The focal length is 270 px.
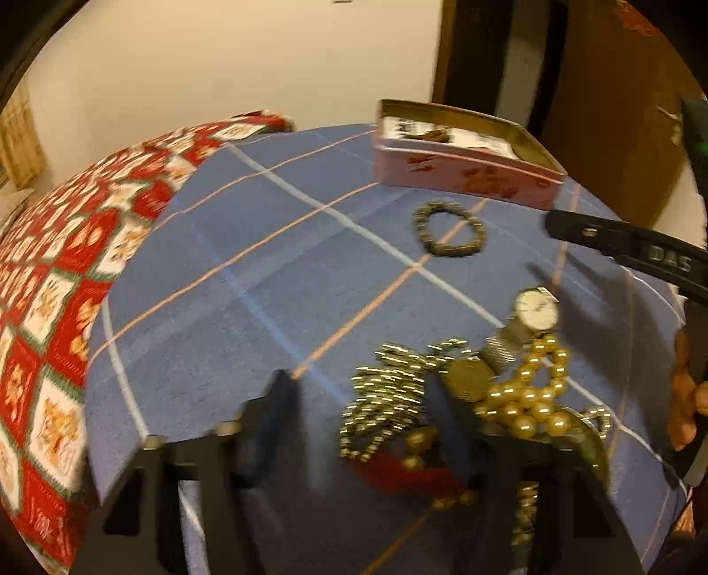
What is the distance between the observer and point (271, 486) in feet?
0.295

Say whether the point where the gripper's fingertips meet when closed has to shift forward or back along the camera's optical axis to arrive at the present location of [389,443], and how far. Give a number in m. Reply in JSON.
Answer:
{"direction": "back", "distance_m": 0.025}

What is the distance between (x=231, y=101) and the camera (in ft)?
3.264

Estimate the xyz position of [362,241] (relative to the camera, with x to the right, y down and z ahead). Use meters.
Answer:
(0.004, -0.042, 0.179)

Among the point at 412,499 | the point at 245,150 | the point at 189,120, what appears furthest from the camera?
the point at 189,120

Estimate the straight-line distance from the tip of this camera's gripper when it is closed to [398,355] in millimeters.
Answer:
23

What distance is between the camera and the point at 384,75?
923 mm

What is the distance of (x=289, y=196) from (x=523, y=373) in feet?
0.686

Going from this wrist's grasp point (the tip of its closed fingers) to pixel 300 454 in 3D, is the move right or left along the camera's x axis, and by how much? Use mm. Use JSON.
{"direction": "left", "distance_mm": 23}

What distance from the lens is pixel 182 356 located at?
0.119 metres

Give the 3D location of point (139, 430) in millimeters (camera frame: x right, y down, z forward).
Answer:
(-106, 62, 90)

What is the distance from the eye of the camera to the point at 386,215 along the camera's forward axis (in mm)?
198

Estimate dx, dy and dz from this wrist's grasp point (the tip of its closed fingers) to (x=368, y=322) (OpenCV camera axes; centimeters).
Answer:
(0.6, -2.6, 1.1)

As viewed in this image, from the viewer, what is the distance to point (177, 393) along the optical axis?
107 mm

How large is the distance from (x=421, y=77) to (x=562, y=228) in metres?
1.303

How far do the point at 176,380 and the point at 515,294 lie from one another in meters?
0.203

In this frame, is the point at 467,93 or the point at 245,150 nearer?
the point at 245,150

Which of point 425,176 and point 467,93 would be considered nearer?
point 425,176

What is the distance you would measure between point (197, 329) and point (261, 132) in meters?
0.380

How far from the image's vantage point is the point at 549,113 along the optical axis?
1.029 meters

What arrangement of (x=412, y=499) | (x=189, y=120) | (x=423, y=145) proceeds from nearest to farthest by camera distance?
(x=412, y=499) → (x=423, y=145) → (x=189, y=120)

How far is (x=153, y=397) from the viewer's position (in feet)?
0.337

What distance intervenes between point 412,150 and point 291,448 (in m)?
0.225

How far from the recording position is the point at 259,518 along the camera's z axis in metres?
0.080

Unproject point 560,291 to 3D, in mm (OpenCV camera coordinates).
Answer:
(150, -10, 159)

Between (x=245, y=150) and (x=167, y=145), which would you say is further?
(x=167, y=145)

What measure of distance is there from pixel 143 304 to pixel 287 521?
149mm
